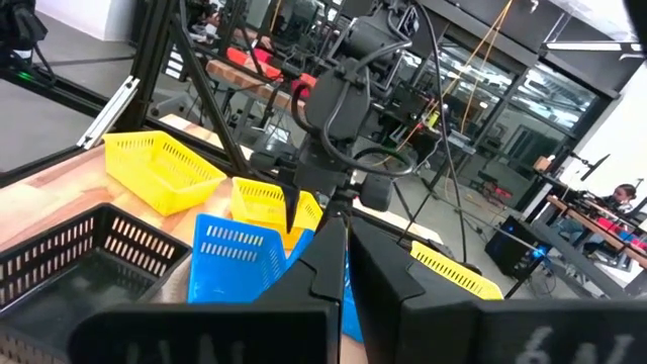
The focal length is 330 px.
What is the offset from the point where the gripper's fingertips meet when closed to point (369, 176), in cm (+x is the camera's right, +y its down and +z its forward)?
(4.8, -2.3, 28.7)

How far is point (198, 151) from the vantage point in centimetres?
66.0

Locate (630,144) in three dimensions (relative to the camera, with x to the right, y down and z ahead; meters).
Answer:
(3.270, -0.383, 3.461)

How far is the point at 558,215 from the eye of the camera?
3.371 m

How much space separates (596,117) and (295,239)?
5075mm

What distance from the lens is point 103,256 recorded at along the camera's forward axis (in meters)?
0.356

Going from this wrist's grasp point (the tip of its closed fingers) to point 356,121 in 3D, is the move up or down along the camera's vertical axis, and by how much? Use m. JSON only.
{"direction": "up", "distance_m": 0.075}

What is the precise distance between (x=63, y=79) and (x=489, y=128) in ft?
15.106

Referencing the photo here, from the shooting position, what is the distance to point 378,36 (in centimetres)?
36.0

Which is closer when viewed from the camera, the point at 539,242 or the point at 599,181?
the point at 539,242

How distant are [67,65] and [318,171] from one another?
3.134 meters

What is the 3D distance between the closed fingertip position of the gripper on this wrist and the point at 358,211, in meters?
0.627

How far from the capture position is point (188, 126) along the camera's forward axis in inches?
29.57

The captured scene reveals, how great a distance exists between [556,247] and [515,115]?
1.914 meters

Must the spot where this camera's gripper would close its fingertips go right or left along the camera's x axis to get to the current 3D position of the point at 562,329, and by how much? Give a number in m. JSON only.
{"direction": "right", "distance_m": 0.016}

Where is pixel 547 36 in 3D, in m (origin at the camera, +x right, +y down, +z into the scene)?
(2.774, -1.754, 4.006)

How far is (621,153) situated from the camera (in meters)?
3.474

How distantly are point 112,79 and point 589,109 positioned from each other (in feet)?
17.424

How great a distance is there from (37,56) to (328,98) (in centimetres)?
64.5

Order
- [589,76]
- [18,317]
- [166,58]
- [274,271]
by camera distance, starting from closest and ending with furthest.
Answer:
[18,317] < [274,271] < [166,58] < [589,76]

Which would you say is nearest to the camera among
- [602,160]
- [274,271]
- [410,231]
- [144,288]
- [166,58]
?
[144,288]

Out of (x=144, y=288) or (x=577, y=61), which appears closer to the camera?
(x=144, y=288)

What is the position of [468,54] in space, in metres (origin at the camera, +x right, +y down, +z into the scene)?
(1.873, -1.599, 4.166)

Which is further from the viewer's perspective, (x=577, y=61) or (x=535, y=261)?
(x=577, y=61)

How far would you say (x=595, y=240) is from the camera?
10.523ft

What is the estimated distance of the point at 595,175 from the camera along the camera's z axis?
3520 mm

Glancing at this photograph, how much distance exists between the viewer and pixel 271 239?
1.463ft
